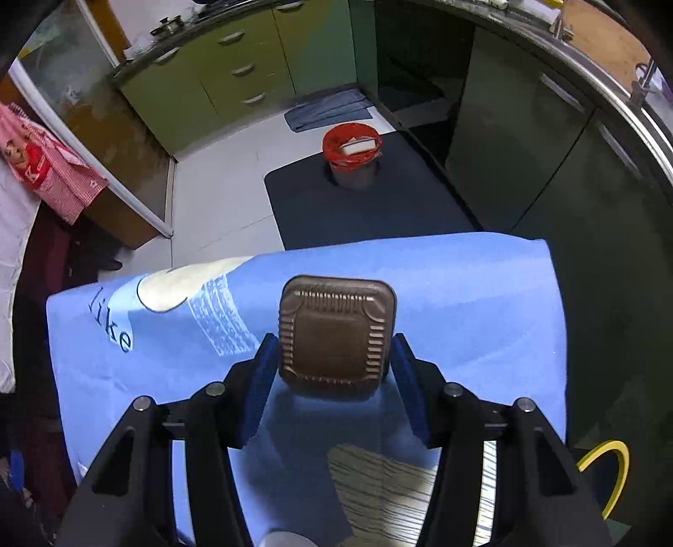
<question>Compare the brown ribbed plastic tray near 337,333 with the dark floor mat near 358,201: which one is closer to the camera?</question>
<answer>brown ribbed plastic tray</answer>
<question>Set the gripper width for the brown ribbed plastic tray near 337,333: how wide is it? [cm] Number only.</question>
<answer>5.1</answer>
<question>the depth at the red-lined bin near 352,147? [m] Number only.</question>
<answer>0.956</answer>
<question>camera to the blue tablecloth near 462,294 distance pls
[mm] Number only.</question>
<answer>154</answer>
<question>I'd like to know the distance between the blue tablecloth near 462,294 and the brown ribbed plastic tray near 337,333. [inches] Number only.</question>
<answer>3.7</answer>
